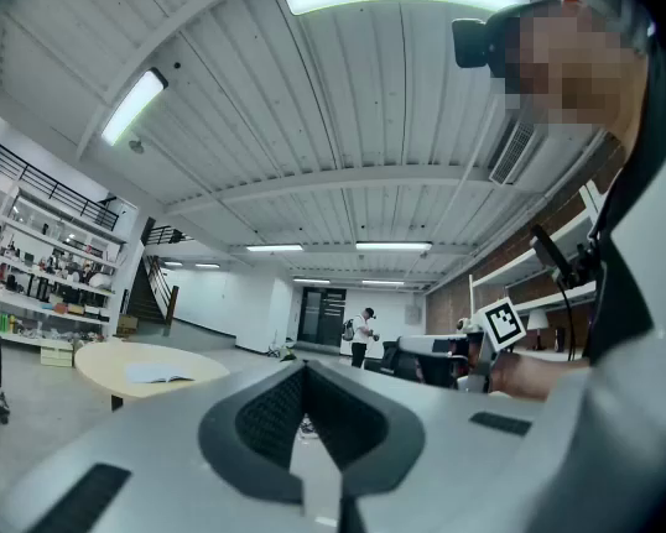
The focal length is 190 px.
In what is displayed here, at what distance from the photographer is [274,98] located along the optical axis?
4.061 ft

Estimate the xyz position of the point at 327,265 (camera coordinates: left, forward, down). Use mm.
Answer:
(164, 5586, -37)

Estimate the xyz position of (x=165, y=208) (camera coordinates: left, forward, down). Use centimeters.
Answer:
(325.4, 273.0, -119.0)

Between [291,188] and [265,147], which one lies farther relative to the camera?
[291,188]

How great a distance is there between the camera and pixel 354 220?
3.15 m

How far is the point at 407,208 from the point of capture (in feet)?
8.72

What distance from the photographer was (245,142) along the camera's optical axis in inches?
65.87

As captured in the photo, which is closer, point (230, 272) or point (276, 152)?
point (276, 152)

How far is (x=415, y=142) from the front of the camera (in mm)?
1627

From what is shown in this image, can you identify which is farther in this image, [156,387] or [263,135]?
[263,135]

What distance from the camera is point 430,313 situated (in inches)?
217.20

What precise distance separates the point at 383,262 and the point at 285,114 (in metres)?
4.18

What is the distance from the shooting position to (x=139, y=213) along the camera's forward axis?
7.314ft

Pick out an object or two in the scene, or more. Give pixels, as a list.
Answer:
- white sleeve (645,448)

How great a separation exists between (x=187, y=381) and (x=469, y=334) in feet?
3.96

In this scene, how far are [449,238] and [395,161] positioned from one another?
7.280ft

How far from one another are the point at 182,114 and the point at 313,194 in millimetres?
1874

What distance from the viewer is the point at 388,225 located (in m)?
3.19
